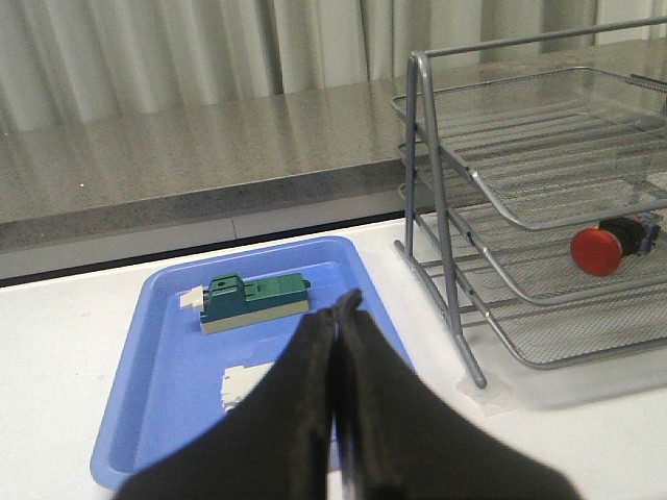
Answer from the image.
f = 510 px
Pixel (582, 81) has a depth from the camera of 63.4 cm.
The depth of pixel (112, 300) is 65.2 cm.
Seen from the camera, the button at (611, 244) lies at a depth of 37.9 cm.
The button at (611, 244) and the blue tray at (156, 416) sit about 40.1 cm from each other.
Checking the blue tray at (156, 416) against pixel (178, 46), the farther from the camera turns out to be pixel (178, 46).
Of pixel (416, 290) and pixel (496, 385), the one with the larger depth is pixel (416, 290).
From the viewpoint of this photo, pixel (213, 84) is 119.2 cm away.
